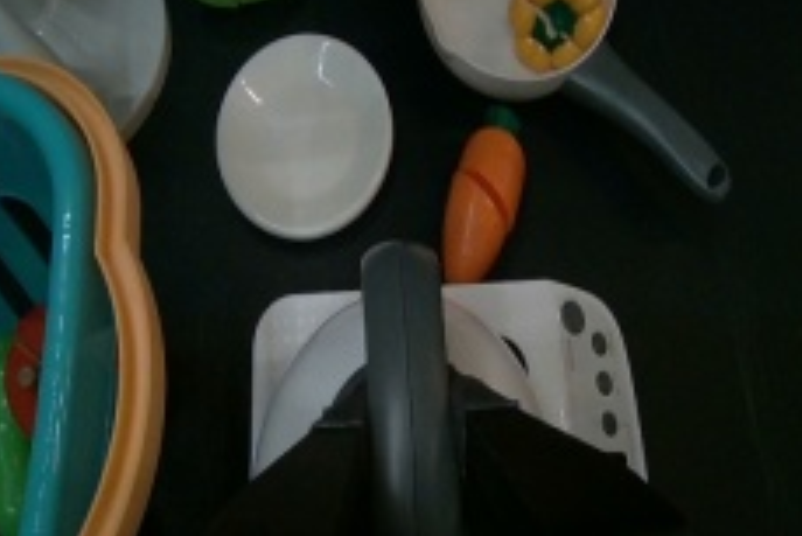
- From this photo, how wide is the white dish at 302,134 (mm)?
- 96 mm.
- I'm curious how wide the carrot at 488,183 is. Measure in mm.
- 31 mm.
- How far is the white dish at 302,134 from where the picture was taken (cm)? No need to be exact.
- 31 cm.
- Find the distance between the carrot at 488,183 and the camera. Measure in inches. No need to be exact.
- 11 in.
